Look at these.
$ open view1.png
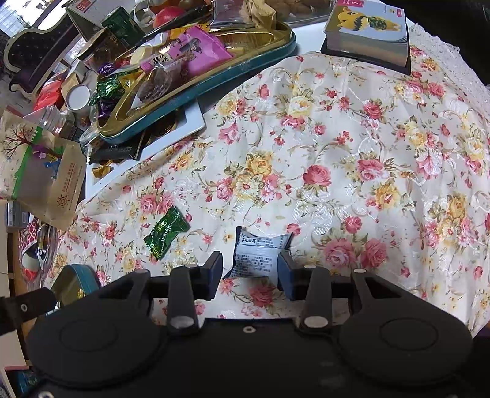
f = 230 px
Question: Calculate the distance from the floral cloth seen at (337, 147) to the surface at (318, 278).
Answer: approx. 16.6 centimeters

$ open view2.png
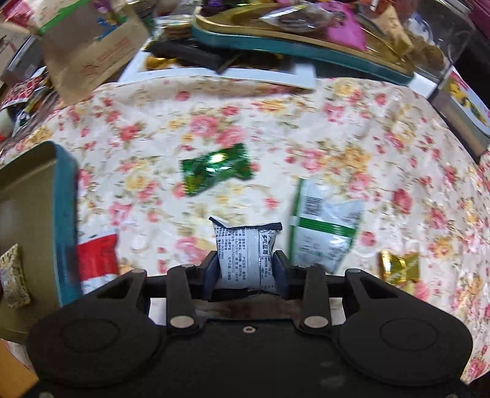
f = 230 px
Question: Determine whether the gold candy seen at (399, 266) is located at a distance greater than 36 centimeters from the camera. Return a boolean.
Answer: false

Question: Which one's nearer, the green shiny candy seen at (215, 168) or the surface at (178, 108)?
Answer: the green shiny candy seen at (215, 168)

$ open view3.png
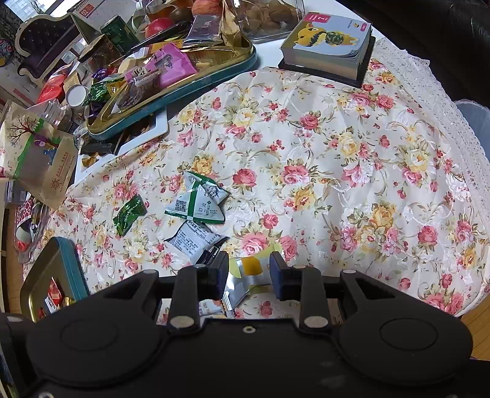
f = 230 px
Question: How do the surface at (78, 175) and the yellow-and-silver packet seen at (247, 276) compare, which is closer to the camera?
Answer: the yellow-and-silver packet seen at (247, 276)

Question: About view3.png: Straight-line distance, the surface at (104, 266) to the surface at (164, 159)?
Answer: approx. 18.3 centimeters

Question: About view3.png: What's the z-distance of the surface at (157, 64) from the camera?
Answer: approx. 27.7 centimeters

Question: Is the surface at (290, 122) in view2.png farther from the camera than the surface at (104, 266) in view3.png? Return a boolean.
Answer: false

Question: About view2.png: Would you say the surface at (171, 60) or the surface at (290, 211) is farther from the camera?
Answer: the surface at (171, 60)

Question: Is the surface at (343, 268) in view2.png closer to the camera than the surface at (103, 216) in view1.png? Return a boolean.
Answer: true

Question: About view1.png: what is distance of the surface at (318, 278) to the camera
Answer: approx. 8.3 centimeters

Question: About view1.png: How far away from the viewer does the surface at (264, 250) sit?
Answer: approx. 20.3 centimeters

